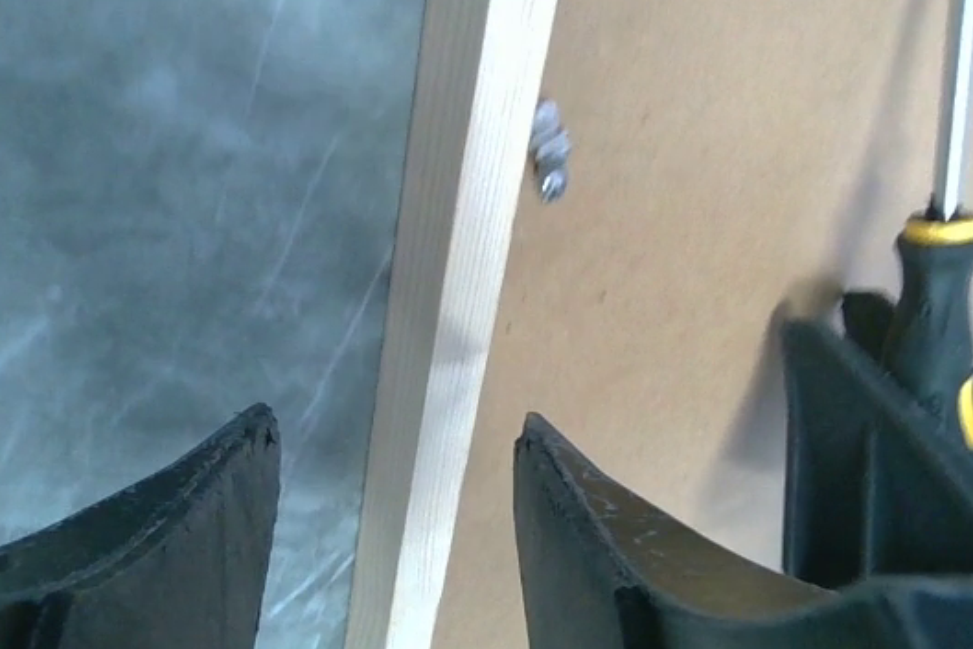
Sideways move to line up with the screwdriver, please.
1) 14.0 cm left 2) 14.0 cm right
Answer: 2
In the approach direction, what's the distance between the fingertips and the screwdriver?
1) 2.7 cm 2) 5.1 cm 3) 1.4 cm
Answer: 2
